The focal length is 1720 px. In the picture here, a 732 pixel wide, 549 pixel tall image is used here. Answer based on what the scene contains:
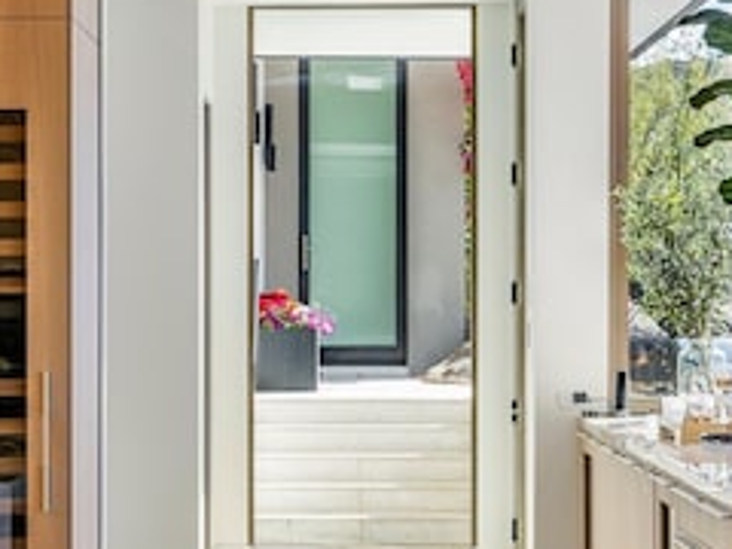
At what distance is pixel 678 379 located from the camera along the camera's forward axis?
6.95 meters

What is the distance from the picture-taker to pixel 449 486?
9177mm

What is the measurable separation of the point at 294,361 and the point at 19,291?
237 inches

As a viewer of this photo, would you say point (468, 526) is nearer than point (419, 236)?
Yes

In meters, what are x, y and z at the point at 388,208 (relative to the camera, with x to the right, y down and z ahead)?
(0.14, -0.40, 10.68)

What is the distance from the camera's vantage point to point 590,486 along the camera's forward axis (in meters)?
6.80

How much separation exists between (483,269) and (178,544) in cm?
189

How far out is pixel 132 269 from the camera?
7089 mm

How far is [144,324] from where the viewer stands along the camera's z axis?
7.07 meters

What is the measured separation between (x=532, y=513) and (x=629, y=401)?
0.61 m

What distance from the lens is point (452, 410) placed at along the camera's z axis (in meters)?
9.29

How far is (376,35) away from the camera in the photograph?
28.3 feet

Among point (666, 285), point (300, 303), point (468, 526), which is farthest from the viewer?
point (300, 303)

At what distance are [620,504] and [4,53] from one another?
3111mm

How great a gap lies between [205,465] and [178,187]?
132 centimetres

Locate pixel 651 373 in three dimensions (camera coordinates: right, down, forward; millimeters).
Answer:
(1161, 406, 7094)

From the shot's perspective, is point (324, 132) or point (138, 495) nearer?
point (138, 495)

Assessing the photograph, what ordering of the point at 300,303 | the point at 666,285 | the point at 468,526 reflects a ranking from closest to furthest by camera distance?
1. the point at 666,285
2. the point at 468,526
3. the point at 300,303

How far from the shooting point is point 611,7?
721cm

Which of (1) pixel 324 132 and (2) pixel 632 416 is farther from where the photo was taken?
(1) pixel 324 132

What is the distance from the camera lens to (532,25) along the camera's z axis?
716 centimetres

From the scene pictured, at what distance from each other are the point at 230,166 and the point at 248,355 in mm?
869

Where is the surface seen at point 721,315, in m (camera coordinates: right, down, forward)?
(1.38, 0.16, 6.77)
